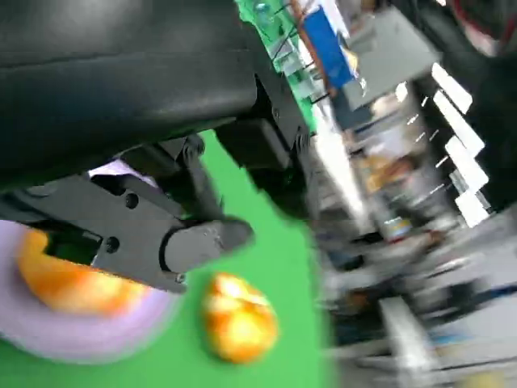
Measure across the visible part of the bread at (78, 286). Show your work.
Actual span ≈ 9.1 cm
Endpoints: (18, 254), (126, 312)
Apparent span = √((126 - 18)² + (312 - 254)²) = 123 px
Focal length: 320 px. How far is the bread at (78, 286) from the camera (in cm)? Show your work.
Distance = focal length × actual span / apparent span = 320 × 9.1 / 123 = 23.7 cm
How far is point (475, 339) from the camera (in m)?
2.629
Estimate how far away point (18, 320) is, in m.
0.207
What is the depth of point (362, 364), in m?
2.733
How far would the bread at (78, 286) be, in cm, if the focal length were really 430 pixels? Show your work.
Distance = focal length × actual span / apparent span = 430 × 9.1 / 123 = 31.8 cm
